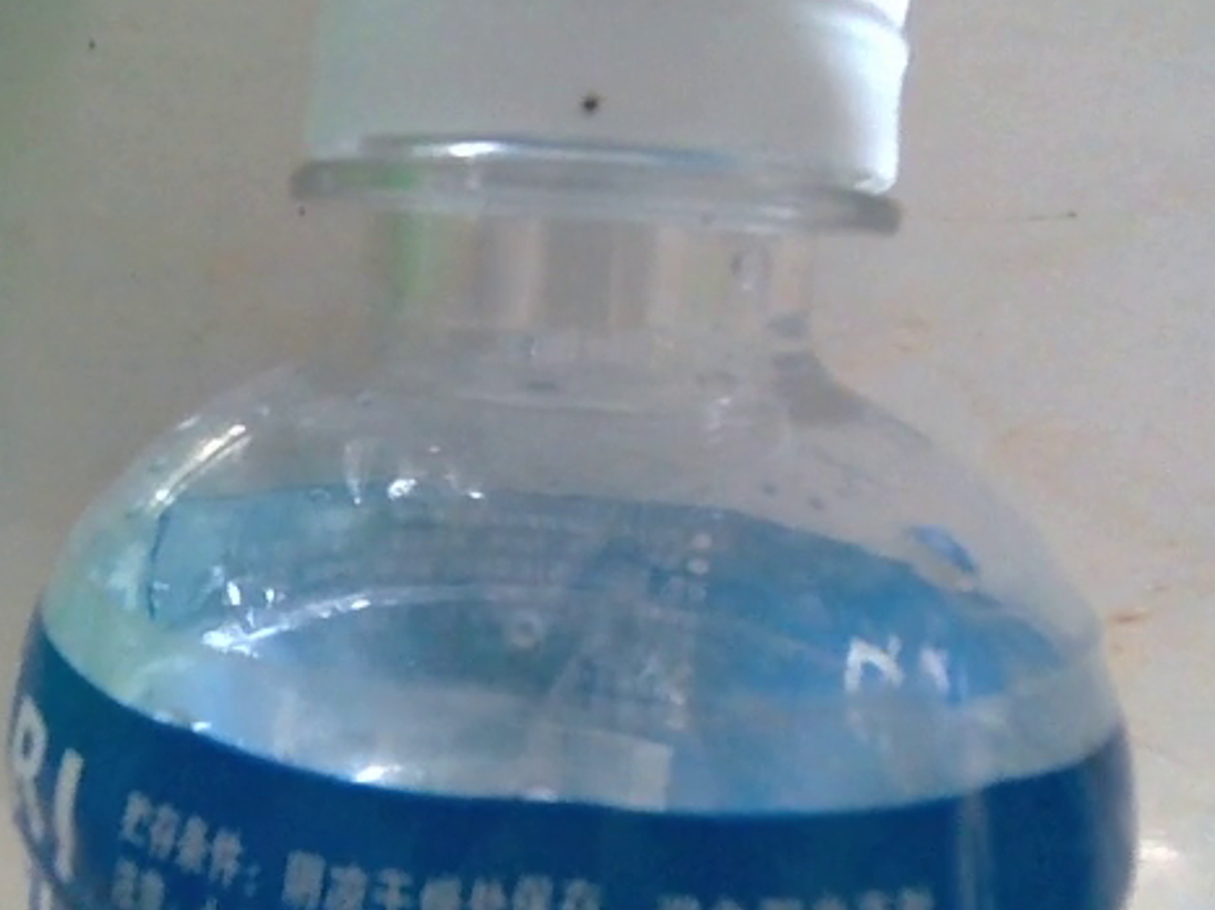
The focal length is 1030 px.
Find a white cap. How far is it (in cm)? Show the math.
Location: (739, 43)
Edges: (322, 23), (906, 56)
Size in pixels = sqrt((906 - 322)**2 + (56 - 23)**2) = 585 px
True size ~ 4.9 cm
Distance = focal length * true size / size in pixels = 1030 * 4.9 / 585 = 8.6 cm
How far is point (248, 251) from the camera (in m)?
0.091
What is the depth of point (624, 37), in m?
0.085
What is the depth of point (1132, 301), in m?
0.090
